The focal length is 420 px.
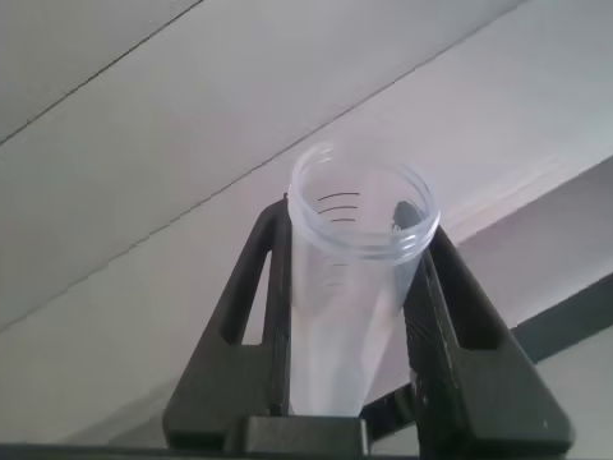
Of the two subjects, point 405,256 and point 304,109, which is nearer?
point 405,256

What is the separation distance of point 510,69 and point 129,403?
100.9cm

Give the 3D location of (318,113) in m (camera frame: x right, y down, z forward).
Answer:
(0.029, -0.275, 0.979)

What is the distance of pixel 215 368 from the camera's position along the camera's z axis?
7.4 centimetres

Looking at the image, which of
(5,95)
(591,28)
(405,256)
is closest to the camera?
(405,256)

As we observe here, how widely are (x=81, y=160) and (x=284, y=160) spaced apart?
0.503m

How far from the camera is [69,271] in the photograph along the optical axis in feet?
3.473

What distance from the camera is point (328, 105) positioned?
0.976 m

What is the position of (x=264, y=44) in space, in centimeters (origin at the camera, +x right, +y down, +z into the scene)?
(-9.6, -43.1, 96.7)

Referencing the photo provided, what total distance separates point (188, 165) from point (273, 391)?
997mm

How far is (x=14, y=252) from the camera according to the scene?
3.478ft

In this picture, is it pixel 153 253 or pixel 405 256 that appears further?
pixel 153 253

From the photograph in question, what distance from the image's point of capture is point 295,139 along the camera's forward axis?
0.990m

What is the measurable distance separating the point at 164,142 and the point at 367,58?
52.0 cm

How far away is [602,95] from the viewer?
722mm

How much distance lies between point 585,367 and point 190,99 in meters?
1.260

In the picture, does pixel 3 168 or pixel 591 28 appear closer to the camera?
pixel 591 28

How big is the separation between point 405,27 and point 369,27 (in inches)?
3.21

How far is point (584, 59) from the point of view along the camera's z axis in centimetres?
77.9

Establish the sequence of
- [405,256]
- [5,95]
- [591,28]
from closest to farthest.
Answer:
[405,256] < [591,28] < [5,95]

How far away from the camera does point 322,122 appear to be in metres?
0.981

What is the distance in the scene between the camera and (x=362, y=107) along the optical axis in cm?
96.5

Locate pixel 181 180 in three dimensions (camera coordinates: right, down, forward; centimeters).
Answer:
(-30.3, -11.9, 101.5)
